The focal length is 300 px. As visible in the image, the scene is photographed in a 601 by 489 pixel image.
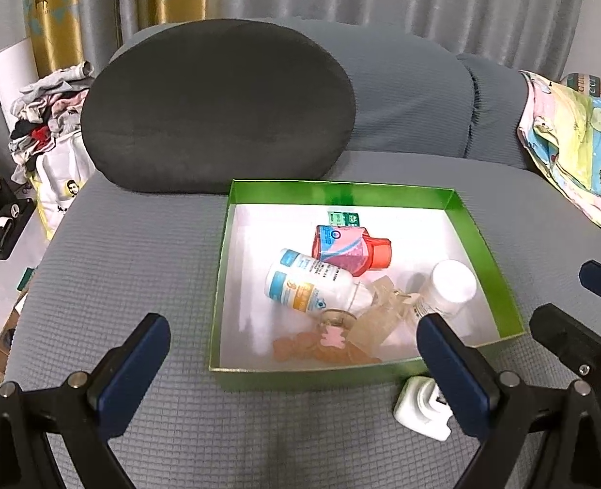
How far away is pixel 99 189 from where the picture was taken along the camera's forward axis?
0.363 meters

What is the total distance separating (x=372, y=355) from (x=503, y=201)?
415mm

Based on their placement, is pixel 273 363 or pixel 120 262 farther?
pixel 120 262

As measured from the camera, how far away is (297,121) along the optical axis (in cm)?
33.3

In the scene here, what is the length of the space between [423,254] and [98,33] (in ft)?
3.138

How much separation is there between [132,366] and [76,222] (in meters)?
0.352

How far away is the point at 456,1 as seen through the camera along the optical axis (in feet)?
1.882

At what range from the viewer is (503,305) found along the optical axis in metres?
0.228

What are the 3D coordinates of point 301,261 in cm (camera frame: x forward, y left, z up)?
(25.5, -0.1, -1.5)

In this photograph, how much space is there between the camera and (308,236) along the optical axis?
0.329 metres

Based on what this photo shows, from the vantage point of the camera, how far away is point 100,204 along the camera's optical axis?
13.43 inches

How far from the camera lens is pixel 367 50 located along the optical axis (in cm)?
45.1

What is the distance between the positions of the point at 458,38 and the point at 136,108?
928 millimetres

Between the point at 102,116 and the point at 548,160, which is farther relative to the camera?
the point at 548,160

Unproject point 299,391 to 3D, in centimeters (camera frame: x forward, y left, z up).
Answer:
(22.3, 0.1, -12.0)

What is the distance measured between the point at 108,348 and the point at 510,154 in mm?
786

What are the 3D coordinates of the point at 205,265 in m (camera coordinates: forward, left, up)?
(0.299, 0.099, -0.022)

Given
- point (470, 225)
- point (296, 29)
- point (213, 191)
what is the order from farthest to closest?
point (296, 29), point (213, 191), point (470, 225)

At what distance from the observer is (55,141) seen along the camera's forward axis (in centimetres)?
38.5

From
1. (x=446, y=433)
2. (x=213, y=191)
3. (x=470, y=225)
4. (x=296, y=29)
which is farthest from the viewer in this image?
(x=296, y=29)

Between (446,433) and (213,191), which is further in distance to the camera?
(213,191)

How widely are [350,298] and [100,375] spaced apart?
20.1cm

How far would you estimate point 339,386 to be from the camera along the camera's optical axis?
0.219 meters
